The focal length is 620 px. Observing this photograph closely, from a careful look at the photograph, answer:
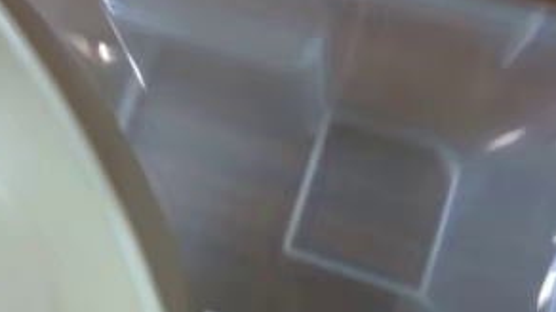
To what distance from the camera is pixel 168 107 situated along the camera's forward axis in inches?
12.99

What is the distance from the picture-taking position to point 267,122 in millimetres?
326

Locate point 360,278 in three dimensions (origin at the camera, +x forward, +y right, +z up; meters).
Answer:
(0.313, 0.040, -0.060)

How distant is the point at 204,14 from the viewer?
13.30 inches

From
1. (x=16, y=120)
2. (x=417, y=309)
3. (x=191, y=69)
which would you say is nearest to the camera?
(x=16, y=120)

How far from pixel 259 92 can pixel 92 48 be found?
99 millimetres

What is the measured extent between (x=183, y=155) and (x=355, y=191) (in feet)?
0.30

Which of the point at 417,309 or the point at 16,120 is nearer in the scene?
the point at 16,120

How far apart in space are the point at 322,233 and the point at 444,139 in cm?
7.8

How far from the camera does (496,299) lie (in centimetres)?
30.9

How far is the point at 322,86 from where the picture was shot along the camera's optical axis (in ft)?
1.08

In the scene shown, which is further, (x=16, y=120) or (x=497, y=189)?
(x=497, y=189)

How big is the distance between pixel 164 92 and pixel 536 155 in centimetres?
19.2

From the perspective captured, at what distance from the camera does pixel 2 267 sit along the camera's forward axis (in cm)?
12.3

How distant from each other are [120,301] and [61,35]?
0.26 metres

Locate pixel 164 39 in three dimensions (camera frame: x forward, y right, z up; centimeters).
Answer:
(33.6, -6.3, 6.5)

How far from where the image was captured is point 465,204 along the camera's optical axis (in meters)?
0.32

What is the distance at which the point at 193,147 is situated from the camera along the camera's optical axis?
0.33 m

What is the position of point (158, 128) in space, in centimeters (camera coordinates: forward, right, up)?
(32.8, -6.5, 1.5)

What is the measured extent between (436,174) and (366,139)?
1.52 inches

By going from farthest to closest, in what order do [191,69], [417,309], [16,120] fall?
[191,69], [417,309], [16,120]

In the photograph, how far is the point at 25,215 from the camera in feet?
0.40
